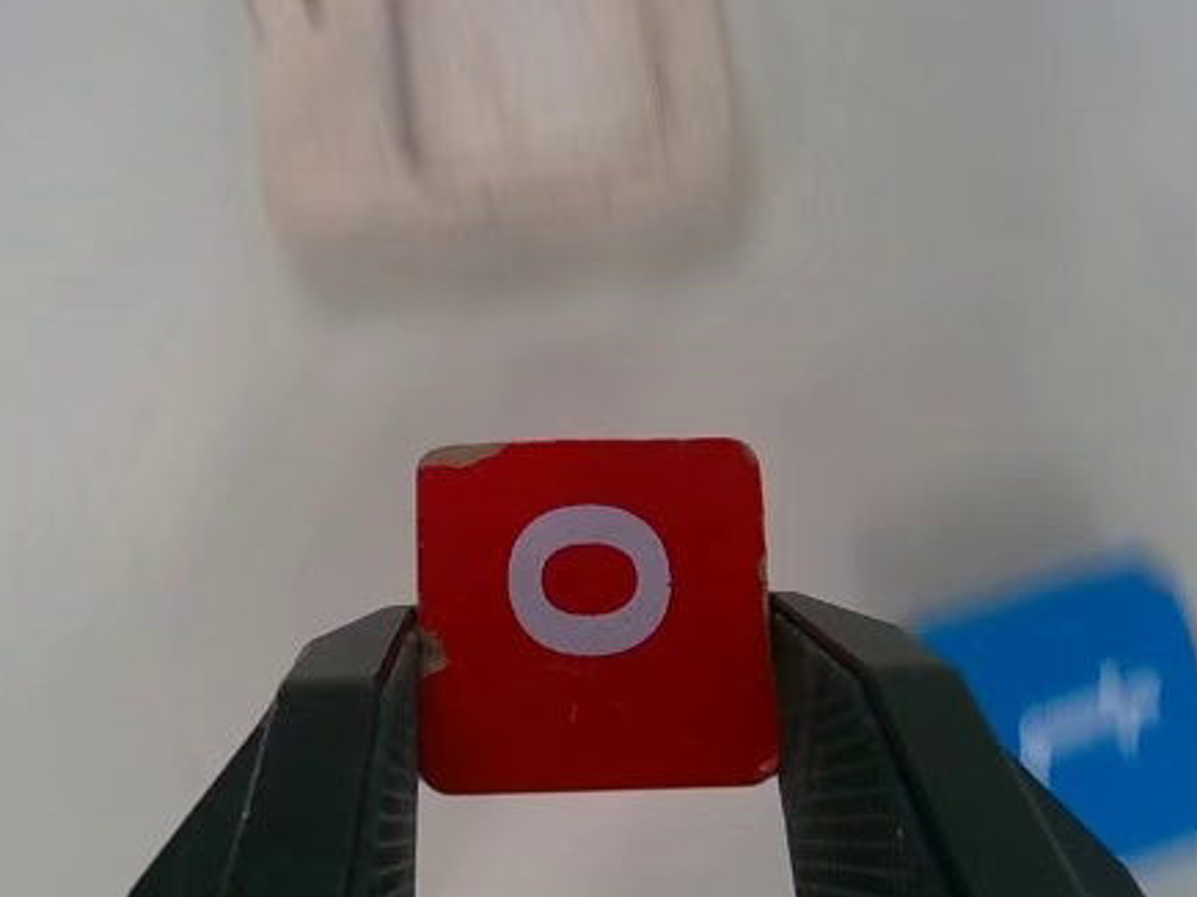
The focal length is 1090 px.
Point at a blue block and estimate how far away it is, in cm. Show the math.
Position in the image: (1085, 672)
Endpoints: (1035, 584), (1152, 845)
Size in pixels = √((1152 - 1035)² + (845 - 584)²) = 286 px
True size ≈ 3.0 cm
Distance from the camera = focal length × true size / size in pixels = 1090 × 3.0 / 286 = 11.4 cm
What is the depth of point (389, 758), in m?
0.077
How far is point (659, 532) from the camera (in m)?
0.098
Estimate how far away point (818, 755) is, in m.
0.083
